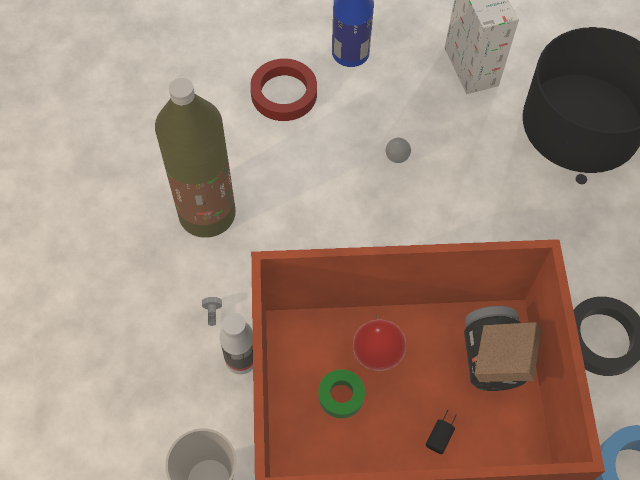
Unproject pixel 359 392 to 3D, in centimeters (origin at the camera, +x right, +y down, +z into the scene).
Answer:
(5.4, 20.8, 121.5)

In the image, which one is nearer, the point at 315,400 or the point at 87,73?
the point at 315,400

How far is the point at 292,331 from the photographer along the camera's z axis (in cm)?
127.6

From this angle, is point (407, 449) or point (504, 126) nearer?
point (407, 449)

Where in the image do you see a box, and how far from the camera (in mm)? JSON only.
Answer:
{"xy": [480, 41], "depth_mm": 1358}

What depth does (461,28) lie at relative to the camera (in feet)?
4.652

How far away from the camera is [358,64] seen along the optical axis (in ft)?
4.914

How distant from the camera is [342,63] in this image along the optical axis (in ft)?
4.910

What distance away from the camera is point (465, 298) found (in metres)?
1.287

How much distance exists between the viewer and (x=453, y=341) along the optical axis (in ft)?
4.169

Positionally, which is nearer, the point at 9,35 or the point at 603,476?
the point at 603,476

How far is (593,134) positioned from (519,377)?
0.412 m

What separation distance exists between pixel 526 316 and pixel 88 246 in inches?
25.79

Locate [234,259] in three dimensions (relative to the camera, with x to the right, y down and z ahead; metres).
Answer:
(-0.127, 0.029, 1.331)

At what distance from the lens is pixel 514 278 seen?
123.4 centimetres

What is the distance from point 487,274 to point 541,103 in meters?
0.304

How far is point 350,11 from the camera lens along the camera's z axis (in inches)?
54.64

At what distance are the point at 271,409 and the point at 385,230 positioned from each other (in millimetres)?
326
